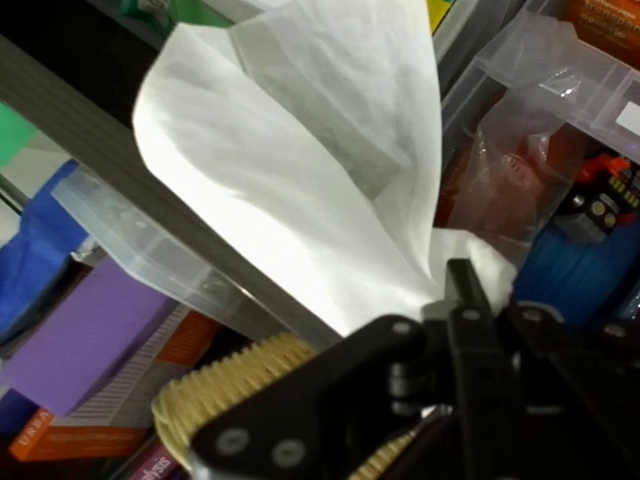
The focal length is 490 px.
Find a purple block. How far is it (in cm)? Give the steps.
Position in the image: (99, 325)
Edges: (54, 310), (118, 368)
Size in the image = √((118 − 54)² + (368 − 310)²) = 86 px
Physical size ≈ 4.0 cm
Distance = focal length × physical size ÷ size in the image = 490 × 4.0 ÷ 86 = 22.8 cm
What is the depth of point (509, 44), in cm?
32.1
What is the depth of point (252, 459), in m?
0.080
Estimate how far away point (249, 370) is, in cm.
22.1
